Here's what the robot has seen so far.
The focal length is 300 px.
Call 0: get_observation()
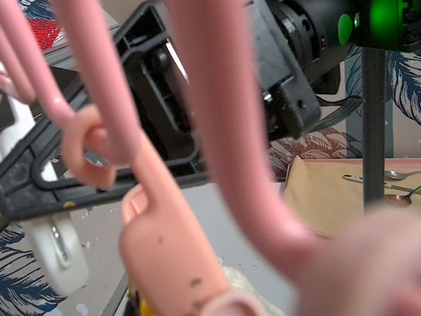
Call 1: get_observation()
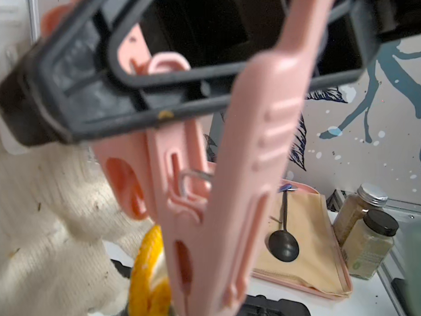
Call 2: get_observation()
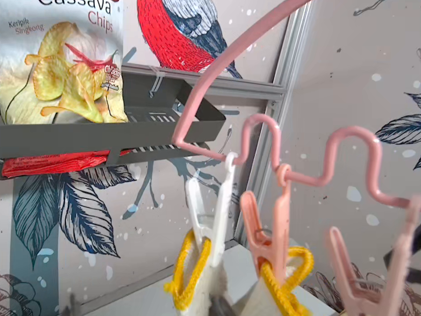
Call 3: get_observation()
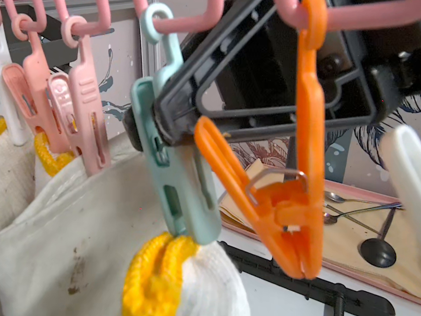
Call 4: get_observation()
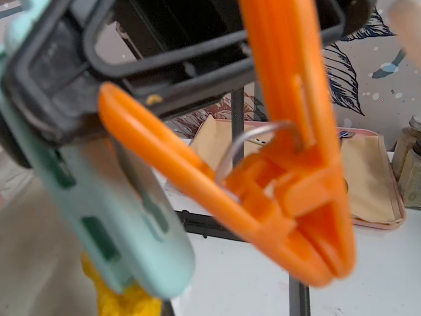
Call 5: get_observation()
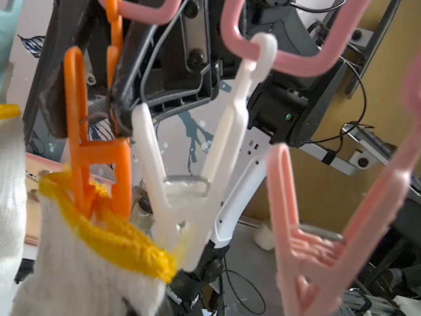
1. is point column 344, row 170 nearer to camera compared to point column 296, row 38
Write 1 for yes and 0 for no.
0
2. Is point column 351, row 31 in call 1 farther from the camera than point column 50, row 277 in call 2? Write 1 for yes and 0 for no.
0
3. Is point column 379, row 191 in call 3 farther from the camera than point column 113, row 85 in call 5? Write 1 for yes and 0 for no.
1
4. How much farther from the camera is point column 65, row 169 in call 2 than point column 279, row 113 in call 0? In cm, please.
18 centimeters
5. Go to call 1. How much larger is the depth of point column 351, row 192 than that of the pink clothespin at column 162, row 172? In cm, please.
71 centimeters
